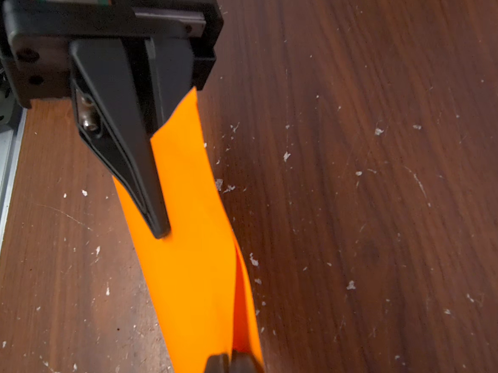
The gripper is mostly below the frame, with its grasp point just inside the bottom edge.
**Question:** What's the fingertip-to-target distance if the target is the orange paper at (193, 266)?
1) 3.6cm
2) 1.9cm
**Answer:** 1

